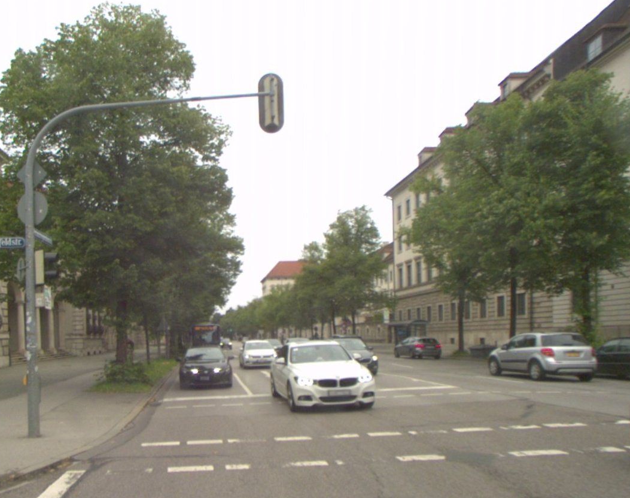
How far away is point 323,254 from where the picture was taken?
2775 inches

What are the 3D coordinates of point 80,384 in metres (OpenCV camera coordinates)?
(-8.87, 4.93, 18.71)

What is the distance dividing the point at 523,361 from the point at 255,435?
506 inches

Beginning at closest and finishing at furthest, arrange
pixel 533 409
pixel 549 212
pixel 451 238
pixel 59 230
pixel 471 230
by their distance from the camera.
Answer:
pixel 533 409 → pixel 59 230 → pixel 549 212 → pixel 471 230 → pixel 451 238

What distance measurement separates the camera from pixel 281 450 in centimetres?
779

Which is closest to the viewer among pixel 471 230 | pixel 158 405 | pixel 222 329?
pixel 158 405

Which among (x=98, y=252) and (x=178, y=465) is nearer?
(x=178, y=465)

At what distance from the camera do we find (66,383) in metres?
19.3

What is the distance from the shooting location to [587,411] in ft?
23.0

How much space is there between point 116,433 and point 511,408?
7930 mm

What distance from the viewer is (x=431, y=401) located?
12876 millimetres

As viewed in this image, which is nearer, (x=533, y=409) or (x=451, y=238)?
(x=533, y=409)

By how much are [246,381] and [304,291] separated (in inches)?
2085

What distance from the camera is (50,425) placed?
33.2ft

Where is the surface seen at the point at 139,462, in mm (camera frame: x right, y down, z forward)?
(-2532, 3019, 7142)

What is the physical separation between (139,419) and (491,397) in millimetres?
8196

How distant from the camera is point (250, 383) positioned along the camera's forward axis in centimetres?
1903

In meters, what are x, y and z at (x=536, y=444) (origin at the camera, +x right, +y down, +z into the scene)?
(3.00, 2.77, 8.05)

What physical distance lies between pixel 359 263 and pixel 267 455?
51499mm

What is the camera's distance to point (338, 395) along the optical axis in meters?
11.6

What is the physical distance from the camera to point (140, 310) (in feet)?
85.3

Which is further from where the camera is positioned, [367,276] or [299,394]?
[367,276]

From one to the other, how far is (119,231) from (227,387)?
635cm
